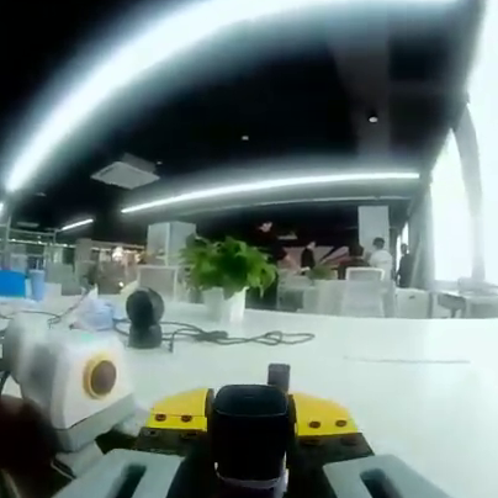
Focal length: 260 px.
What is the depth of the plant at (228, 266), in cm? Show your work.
Physical size ≈ 31.0 cm
Edges: (189, 268), (273, 265)
Size in pixels = √((273 - 189)² + (268 - 265)²) = 84 px
Depth = focal length · physical size / size in pixels = 260 · 31.0 / 84 = 96.0 cm
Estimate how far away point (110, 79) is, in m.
1.670
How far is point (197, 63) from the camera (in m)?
1.724
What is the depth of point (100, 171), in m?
3.268
